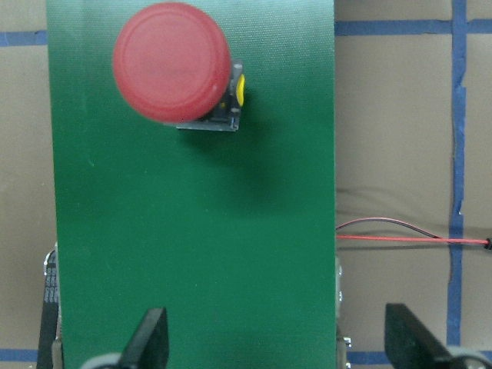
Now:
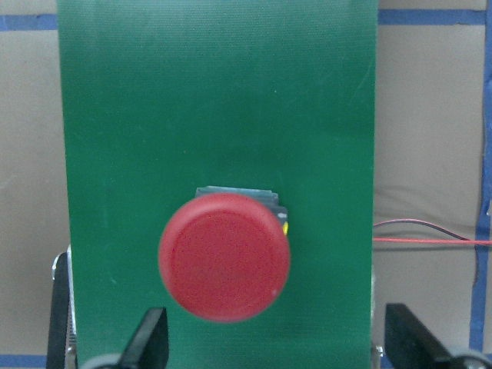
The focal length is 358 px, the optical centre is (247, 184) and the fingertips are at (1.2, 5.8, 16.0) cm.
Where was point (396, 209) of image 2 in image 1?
[369, 208]
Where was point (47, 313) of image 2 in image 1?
[40, 308]
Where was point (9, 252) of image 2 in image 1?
[7, 252]
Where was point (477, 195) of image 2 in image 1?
[449, 196]
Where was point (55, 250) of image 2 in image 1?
[49, 248]
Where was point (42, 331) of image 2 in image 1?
[36, 326]
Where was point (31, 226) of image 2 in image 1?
[27, 226]
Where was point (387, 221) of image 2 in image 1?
[359, 219]
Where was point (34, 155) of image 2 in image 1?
[31, 160]
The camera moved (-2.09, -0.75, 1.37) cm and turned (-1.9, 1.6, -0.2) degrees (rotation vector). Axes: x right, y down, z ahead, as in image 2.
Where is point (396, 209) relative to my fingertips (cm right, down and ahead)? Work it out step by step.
Match in image 1: (369, 208)
Lens distortion: small
Without the rotation = (369, 208) rotated by (1.9, -1.6, 0.2) degrees = (358, 196)
Disparity in x = 358 - 396 = -38 px
Pixels from centre = 358 - 247 = 111 px
Depth = (focal length × move right - pixels from centre × move ahead) / disparity = (358 × (-2.09) - 111 × 1.37) / (-38) = (-748.22 - 152.07) / (-38) = -900.29 / (-38) = 23.7 cm
Right of the camera = (x - centre x) × depth / focal length = (396 - 247) × 23.7 / 358 = 9.9 cm
Down from the camera = (y - centre y) × depth / focal length = (209 - 184) × 23.7 / 358 = 1.7 cm
Offset = (right, down, depth) - fingertips = (9.9, 1.7, 23.7) - (1.2, 5.8, 16.0) = (8.7, -4.1, 7.7) cm
Is that point where the fingertips would close? no
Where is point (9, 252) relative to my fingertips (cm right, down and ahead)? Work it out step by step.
Match in image 1: (7, 252)
Lens distortion: small
Without the rotation = (7, 252) rotated by (1.9, -1.6, 0.2) degrees = (-7, 240)
Disparity in x = -7 - 9 = -16 px
Pixels from centre = -7 - 247 = -254 px
Depth = (focal length × move right - pixels from centre × move ahead) / disparity = (358 × (-2.09) - (-254) × 1.37) / (-16) = (-748.22 - (-347.98)) / (-16) = -400.24 / (-16) = 25.0 cm
Right of the camera = (x - centre x) × depth / focal length = (9 - 247) × 25.0 / 358 = -16.6 cm
Down from the camera = (y - centre y) × depth / focal length = (252 - 184) × 25.0 / 358 = 4.7 cm
Offset = (right, down, depth) - fingertips = (-16.6, 4.7, 25.0) - (1.2, 5.8, 16.0) = (-17.8, -1.1, 9.0) cm
Is that point where the fingertips would close? no
